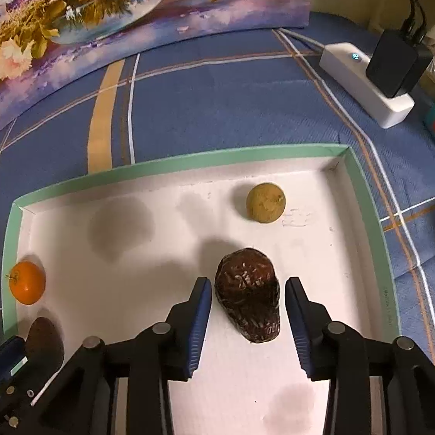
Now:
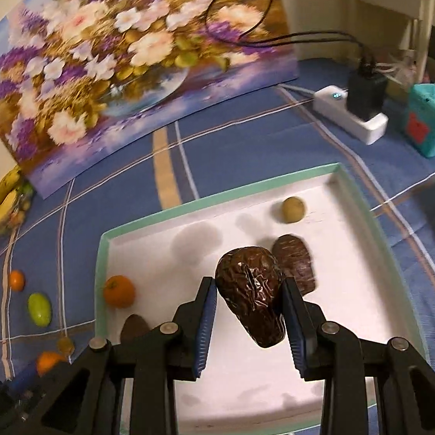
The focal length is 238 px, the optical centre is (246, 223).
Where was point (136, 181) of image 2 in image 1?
[69, 127]
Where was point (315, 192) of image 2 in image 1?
[303, 180]
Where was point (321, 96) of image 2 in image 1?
[334, 52]
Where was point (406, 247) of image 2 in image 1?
[409, 283]
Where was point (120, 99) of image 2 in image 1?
[75, 24]
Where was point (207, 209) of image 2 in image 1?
[142, 179]
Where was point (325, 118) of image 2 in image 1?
[332, 80]
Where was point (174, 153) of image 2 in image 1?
[121, 93]
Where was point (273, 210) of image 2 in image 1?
[235, 196]
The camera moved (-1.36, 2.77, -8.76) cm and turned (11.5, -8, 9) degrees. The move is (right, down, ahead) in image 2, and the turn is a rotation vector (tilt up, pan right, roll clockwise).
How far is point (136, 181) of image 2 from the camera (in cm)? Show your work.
Same point in image 1: (69, 127)
Lens distortion: too large to triangulate
Depth ~ 31.8 cm
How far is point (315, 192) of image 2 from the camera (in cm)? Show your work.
Same point in image 1: (303, 180)
Lens distortion: small
Without the rotation = (303, 180) rotated by (-11.5, 8, -9) degrees = (334, 216)
Disparity in y = 216 - 192 = 24 px
Pixels from centre = 216 - 223 = -7 px
Depth = (focal length * move down - pixels from centre * move ahead) / disparity = (238 * 2.77 - (-7) * (-8.76)) / 24 = (659.26 - 61.32) / 24 = 597.94 / 24 = 24.9 cm
